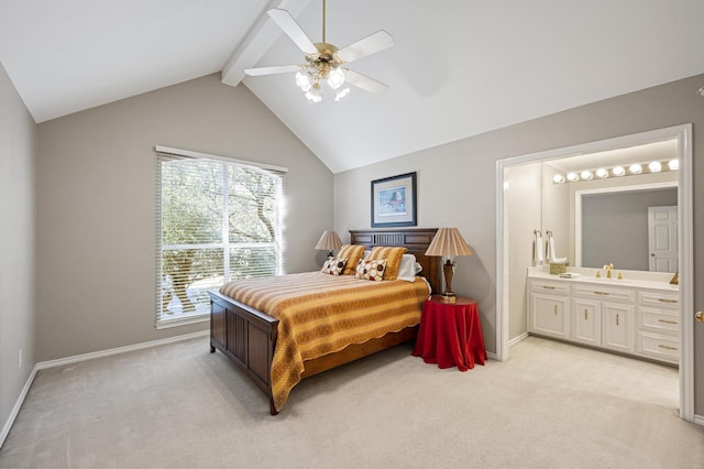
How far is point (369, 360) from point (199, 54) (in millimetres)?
3862

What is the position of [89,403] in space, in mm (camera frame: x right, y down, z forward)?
(-2087, 1343, 2422)

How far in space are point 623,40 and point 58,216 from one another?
17.2 feet

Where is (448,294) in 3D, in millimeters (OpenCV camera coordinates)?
(1059, 660, 3352)

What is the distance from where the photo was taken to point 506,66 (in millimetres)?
2723

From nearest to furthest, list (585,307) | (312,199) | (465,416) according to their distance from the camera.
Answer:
(465,416) → (585,307) → (312,199)

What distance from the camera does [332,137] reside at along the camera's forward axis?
4754mm

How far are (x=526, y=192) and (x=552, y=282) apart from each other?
1197 mm

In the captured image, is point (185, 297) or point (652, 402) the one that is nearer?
point (652, 402)

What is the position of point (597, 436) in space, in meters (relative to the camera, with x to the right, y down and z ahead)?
(1.62, 1.33, 2.01)

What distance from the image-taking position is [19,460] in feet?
5.93

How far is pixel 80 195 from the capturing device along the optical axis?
3291 millimetres

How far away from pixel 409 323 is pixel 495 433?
1.41m

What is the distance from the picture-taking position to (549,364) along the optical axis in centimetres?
316

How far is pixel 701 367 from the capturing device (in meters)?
2.18

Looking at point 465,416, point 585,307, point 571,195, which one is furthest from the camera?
point 571,195

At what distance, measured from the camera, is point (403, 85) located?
3348mm

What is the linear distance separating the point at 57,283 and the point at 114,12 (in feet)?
8.86

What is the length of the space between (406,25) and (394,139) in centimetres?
153

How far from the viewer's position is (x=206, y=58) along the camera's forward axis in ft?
11.9

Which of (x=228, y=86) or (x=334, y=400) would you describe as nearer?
(x=334, y=400)

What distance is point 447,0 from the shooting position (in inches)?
95.9

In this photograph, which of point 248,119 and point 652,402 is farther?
point 248,119
